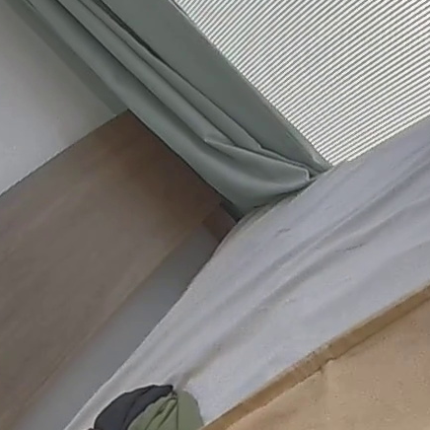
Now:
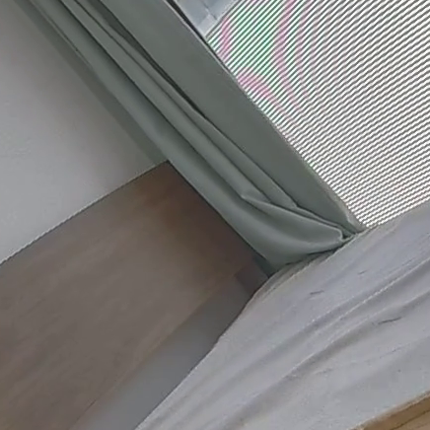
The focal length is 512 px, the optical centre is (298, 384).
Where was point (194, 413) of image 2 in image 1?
[166, 355]
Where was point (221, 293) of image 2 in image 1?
[190, 240]
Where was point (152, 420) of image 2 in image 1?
[126, 367]
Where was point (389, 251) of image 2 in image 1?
[354, 184]
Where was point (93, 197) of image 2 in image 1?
[54, 150]
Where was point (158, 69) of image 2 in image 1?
[113, 17]
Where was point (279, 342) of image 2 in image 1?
[247, 280]
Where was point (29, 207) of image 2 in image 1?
out of view
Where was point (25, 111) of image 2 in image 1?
out of view
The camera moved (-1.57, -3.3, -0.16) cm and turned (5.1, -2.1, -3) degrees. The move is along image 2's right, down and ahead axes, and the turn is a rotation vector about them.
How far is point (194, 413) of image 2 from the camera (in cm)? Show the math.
Same point in image 1: (166, 355)
Lens distortion: small
Without the rotation = (166, 355) rotated by (-5.1, 2.1, 3) degrees = (187, 394)
Disparity in y = 394 - 413 = -19 px
Pixels from centre = 394 - 384 = 10 px
Depth = (focal length * move down - pixels from centre * move ahead) / disparity = (512 * (-3.3) - 10 * (-0.16)) / (-19) = (-1689.6 - (-1.6)) / (-19) = -1688 / (-19) = 88.8 cm
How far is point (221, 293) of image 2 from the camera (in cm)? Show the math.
Same point in image 1: (190, 240)
Lens distortion: small
Without the rotation = (190, 240) rotated by (-5.1, 2.1, 3) degrees = (218, 284)
Disparity in y = 284 - 293 = -9 px, too small to triangulate
Depth by eye ~ 143.5 cm
